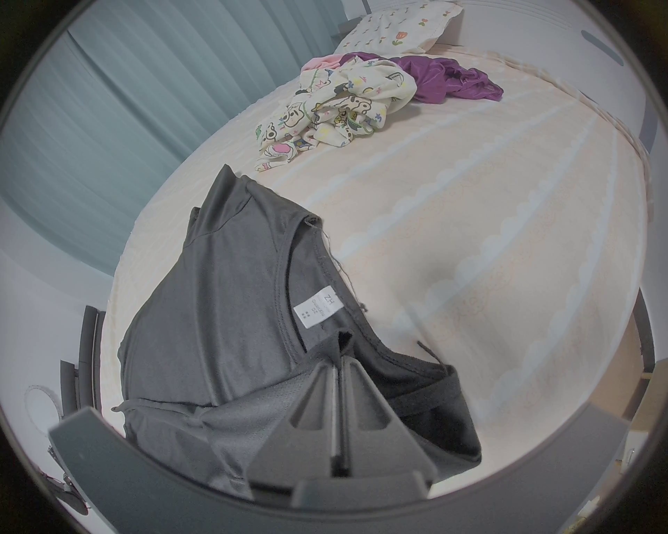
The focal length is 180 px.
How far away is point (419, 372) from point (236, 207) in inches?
11.49

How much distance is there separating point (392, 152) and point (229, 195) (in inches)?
10.15

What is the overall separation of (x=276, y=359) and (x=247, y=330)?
42 millimetres

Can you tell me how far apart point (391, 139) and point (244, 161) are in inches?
11.92

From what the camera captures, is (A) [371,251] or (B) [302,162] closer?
(A) [371,251]

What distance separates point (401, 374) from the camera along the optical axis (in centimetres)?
9.9

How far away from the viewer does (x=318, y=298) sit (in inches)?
5.35

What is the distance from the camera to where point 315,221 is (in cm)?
17.3

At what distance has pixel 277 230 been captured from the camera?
17.1cm

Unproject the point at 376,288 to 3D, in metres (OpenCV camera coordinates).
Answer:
(0.032, 0.016, 0.134)

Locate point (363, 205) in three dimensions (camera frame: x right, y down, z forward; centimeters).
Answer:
(2.9, -6.0, 16.9)

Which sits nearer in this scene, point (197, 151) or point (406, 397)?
point (406, 397)

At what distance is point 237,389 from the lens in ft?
0.434

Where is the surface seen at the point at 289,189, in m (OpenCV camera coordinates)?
(-0.057, -0.101, 0.219)

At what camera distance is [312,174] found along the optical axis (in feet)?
0.706

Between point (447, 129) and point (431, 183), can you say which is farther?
point (447, 129)

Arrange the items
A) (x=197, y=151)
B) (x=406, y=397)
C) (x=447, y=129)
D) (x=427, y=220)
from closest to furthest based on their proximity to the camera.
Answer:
(x=406, y=397), (x=427, y=220), (x=447, y=129), (x=197, y=151)

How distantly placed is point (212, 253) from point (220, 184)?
0.446ft

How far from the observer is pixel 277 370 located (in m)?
0.129

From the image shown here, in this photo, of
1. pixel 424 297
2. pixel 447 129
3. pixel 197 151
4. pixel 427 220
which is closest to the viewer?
pixel 424 297

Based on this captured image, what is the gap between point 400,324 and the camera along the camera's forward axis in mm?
117

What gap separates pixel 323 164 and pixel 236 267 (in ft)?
0.549

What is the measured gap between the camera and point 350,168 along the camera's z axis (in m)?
0.197
